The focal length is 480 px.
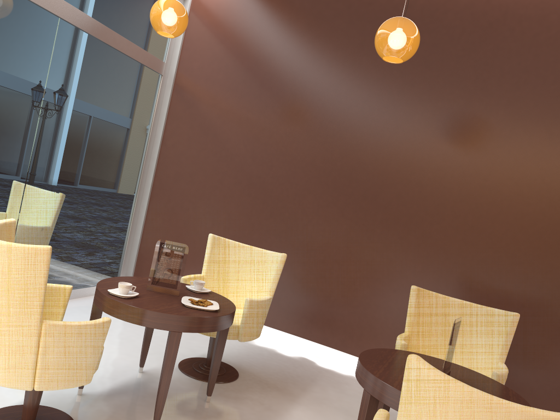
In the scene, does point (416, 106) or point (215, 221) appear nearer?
point (416, 106)

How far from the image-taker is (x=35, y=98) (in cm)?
395

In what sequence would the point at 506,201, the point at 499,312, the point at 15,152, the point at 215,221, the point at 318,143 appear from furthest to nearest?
1. the point at 215,221
2. the point at 318,143
3. the point at 506,201
4. the point at 15,152
5. the point at 499,312

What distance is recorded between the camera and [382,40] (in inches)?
125

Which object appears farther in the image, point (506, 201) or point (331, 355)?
point (331, 355)

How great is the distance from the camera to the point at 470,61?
14.4 ft

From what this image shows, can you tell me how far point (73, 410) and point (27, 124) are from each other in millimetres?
2341

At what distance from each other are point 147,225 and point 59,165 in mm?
1449

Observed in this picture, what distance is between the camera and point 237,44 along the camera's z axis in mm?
5325

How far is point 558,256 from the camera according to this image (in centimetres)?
388

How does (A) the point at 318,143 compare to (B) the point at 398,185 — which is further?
(A) the point at 318,143

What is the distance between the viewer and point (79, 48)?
426 cm

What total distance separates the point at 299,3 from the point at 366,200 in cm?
222

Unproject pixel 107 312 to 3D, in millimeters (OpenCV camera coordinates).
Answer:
(-972, 578, 2732)

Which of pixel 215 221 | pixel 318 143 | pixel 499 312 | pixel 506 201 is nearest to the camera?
pixel 499 312

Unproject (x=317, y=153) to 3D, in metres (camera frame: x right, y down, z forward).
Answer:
(0.38, -0.58, 4.95)

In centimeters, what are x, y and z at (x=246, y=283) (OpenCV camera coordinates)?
(-28, 61, 405)

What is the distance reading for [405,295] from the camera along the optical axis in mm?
4493

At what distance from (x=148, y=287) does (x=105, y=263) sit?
7.82 feet

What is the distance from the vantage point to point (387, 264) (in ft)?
15.1

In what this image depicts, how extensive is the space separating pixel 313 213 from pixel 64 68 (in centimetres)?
263

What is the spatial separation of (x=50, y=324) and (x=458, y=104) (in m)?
3.77

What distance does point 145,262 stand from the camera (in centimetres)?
557
